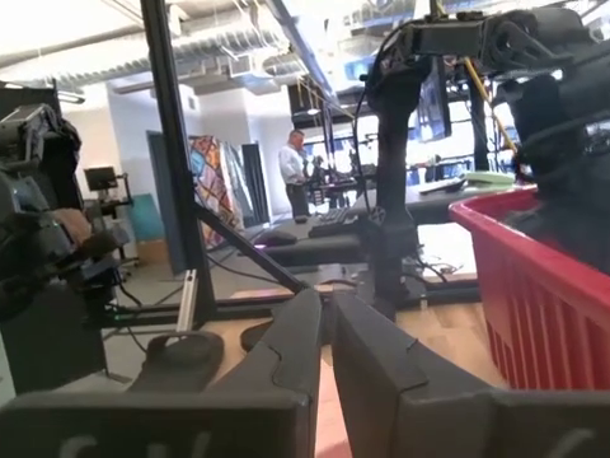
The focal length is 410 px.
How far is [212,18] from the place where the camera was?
15.754 feet

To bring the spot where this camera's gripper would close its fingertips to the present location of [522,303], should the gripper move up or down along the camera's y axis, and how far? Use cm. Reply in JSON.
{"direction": "down", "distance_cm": 4.0}

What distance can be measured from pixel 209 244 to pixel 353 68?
213.51 inches

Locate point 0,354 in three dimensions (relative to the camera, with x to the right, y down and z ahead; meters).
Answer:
(-1.591, 0.655, 2.074)

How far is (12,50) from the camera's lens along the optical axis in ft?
15.23

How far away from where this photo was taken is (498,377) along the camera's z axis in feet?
1.58

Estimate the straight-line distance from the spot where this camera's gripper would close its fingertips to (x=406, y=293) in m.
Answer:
0.66

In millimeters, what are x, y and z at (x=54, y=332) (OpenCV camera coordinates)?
(-1468, 606, 2339)

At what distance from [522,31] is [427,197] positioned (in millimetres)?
711

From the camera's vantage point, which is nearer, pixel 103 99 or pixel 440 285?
pixel 440 285

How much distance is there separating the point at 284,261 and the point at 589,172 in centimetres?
79.9

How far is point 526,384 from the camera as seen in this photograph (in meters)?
0.37

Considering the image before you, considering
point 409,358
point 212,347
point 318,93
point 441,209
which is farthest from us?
point 318,93

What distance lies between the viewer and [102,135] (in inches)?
201.52

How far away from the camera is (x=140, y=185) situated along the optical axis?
17.151 ft

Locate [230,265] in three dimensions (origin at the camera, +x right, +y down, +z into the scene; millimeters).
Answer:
(-164, 80, 904)

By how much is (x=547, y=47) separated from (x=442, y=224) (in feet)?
2.36

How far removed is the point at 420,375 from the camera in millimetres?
63

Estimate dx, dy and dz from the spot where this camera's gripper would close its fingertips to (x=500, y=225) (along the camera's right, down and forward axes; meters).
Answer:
(0.159, -0.022, 0.246)

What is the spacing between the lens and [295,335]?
0.08 metres

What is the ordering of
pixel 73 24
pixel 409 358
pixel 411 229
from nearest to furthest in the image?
pixel 409 358, pixel 411 229, pixel 73 24

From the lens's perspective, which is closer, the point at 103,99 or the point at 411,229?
the point at 411,229

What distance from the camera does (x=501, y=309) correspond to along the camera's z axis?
0.40 m

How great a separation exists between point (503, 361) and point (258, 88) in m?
5.80

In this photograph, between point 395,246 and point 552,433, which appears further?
point 395,246

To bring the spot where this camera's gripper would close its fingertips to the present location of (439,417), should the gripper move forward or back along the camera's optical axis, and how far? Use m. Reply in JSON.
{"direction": "back", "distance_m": 0.057}

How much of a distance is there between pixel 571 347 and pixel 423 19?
1.517ft
